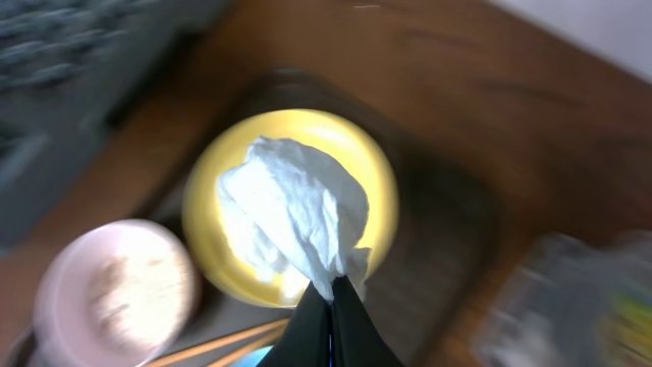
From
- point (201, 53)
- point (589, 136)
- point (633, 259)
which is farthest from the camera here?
point (201, 53)

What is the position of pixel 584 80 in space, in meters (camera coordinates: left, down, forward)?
(-0.274, -0.107, 0.343)

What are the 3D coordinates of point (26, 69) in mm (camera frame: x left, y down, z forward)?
(334, -126, 369)

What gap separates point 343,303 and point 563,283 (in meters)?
0.306

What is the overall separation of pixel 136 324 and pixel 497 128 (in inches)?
15.35

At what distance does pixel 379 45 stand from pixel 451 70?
84mm

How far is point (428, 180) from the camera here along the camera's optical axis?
324 millimetres

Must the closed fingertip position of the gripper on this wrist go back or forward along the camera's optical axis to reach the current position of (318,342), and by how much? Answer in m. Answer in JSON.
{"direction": "back", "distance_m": 0.034}

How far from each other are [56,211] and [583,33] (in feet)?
1.912

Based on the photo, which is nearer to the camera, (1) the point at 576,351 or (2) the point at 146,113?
(1) the point at 576,351

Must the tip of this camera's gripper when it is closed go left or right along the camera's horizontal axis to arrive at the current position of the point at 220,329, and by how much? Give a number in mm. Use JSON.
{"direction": "left", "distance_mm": 93}

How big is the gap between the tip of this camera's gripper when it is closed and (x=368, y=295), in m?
0.219

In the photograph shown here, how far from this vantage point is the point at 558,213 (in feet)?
1.013

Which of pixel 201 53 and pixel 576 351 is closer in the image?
pixel 576 351

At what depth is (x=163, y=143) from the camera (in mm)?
353

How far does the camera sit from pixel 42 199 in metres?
0.327

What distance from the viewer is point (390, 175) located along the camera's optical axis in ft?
1.058

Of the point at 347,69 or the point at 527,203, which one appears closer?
the point at 527,203

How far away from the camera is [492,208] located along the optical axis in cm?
31.3

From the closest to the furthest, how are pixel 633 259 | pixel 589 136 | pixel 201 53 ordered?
pixel 633 259 → pixel 589 136 → pixel 201 53

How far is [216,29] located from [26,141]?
0.221 meters

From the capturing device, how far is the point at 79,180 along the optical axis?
0.348m

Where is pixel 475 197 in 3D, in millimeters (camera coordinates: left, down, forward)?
(-146, 15, 317)

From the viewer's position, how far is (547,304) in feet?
0.937

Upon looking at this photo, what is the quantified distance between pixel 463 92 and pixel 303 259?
32.7 centimetres

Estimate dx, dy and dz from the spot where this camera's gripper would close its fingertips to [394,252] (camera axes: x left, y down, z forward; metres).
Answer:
(-0.067, 0.030, 0.213)

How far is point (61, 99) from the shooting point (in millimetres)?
295
